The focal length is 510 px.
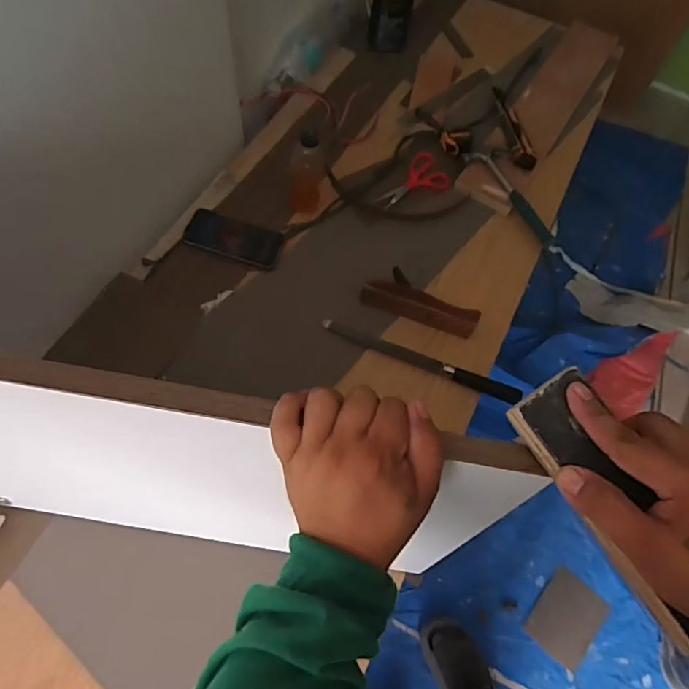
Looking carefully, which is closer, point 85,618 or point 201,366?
point 85,618

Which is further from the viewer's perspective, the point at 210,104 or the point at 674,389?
the point at 674,389

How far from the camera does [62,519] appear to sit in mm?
649

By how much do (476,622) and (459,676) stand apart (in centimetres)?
16.3

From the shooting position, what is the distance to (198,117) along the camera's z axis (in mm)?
888

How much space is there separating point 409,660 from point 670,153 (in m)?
2.000

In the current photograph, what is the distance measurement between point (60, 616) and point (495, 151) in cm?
103.3

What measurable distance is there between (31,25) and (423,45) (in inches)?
33.74

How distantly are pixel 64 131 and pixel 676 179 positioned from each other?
2042 millimetres

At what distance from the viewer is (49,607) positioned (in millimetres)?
612

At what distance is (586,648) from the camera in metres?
1.173

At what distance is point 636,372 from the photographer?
4.894 ft

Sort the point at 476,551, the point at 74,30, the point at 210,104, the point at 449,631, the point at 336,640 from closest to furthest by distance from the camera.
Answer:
the point at 336,640, the point at 74,30, the point at 210,104, the point at 449,631, the point at 476,551

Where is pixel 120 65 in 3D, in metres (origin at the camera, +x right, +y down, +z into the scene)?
(-0.337, -0.419, 0.768)

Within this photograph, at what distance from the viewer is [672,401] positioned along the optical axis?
1.538m

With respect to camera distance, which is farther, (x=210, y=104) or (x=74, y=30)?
(x=210, y=104)

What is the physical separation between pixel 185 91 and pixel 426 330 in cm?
56.7

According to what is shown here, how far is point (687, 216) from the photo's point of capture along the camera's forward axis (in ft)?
6.049

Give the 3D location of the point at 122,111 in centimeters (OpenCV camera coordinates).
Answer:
(-34.3, -35.9, 78.8)

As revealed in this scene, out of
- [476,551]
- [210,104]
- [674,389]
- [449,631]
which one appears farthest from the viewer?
[674,389]

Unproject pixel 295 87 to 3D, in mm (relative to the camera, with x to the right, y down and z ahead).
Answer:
(-109, -568, 1129)

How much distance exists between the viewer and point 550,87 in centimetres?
114.5

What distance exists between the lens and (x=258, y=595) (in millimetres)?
305
